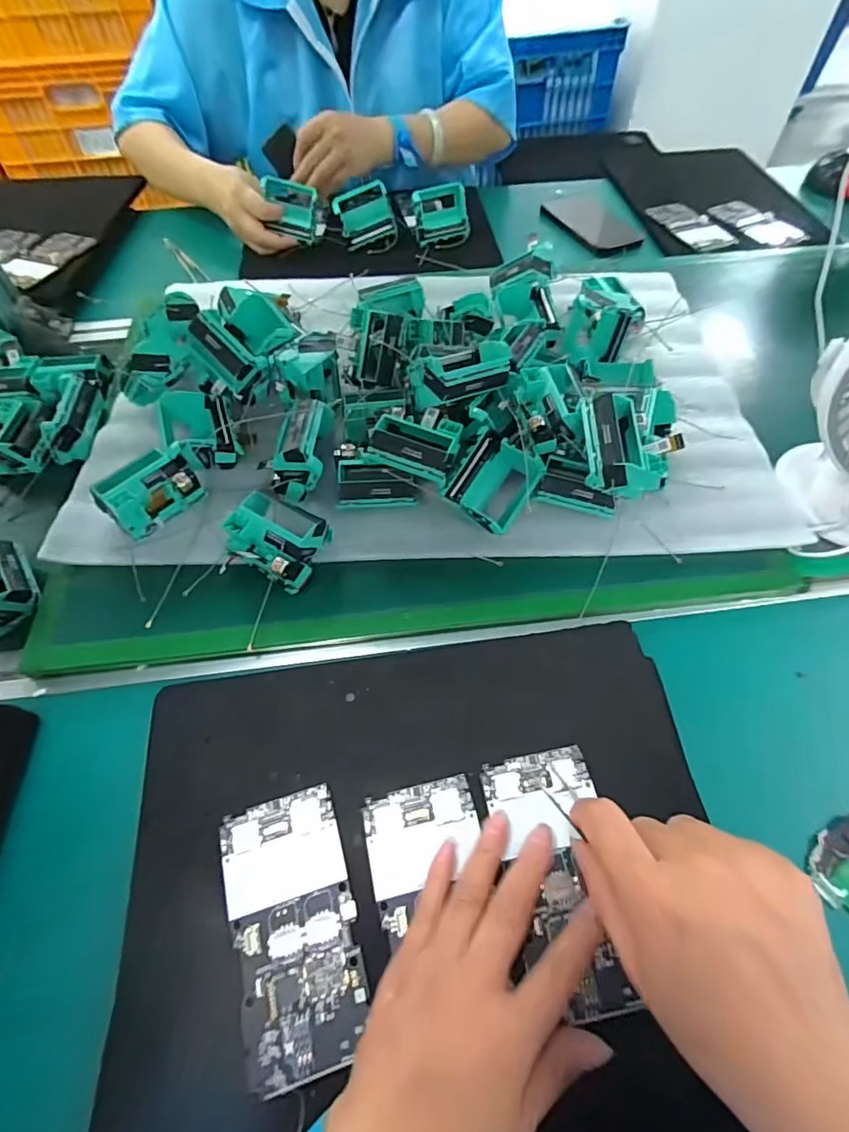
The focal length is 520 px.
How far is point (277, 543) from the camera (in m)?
0.391
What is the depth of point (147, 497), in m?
0.418
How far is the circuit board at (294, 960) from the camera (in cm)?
28.6
